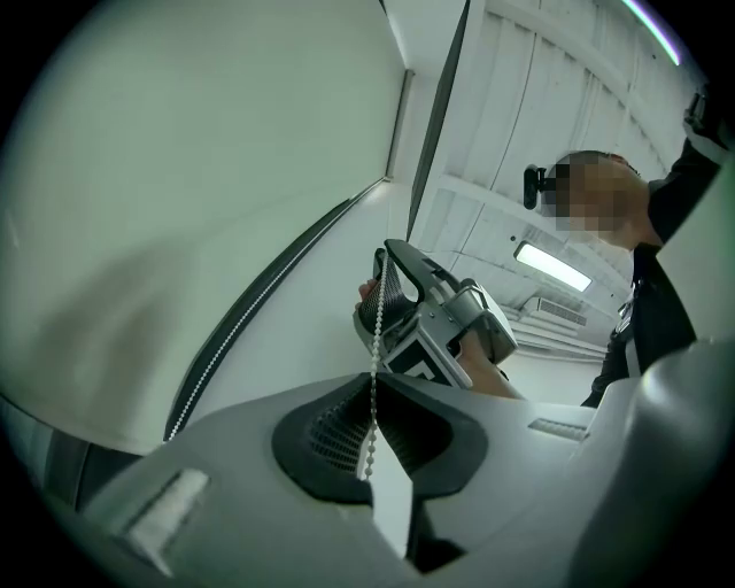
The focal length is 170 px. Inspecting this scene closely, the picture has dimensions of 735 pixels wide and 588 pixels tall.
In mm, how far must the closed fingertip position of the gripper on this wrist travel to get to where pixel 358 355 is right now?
135

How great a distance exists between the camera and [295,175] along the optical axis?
0.27 m

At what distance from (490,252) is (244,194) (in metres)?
1.97

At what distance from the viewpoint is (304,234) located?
1.239 feet

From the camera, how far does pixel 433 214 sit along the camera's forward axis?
143.9cm

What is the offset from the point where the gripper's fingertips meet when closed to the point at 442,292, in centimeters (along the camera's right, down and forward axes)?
(6.9, -5.4, 5.8)

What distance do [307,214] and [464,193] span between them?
1.32 metres

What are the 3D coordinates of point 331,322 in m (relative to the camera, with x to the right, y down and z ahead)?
(-0.057, 0.047, 0.273)

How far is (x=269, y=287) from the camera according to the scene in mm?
282

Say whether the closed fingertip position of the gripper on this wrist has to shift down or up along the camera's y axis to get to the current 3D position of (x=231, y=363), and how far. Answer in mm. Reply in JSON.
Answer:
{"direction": "down", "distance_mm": 47}

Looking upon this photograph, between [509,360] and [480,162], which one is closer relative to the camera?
[480,162]

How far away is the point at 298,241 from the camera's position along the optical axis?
1.168 feet

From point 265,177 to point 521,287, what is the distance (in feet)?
7.98

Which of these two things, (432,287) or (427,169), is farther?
(427,169)

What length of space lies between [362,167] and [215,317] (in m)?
0.68

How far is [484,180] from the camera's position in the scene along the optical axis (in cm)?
112.2

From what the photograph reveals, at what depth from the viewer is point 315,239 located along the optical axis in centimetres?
40.9

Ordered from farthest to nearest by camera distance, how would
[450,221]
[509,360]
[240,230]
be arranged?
1. [509,360]
2. [450,221]
3. [240,230]

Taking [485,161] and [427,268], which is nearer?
[427,268]

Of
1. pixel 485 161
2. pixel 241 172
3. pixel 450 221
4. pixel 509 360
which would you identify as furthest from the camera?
pixel 509 360

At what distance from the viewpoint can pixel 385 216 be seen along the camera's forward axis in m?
0.60

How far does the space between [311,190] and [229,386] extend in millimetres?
393

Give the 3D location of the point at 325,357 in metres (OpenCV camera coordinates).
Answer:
(-0.058, 0.091, 0.231)

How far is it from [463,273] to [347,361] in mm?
1915

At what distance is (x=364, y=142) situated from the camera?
514mm

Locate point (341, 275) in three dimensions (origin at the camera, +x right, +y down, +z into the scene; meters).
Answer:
(-0.052, -0.036, 0.354)

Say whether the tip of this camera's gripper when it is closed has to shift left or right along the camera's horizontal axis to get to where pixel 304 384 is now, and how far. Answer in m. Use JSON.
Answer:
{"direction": "left", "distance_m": 0.088}
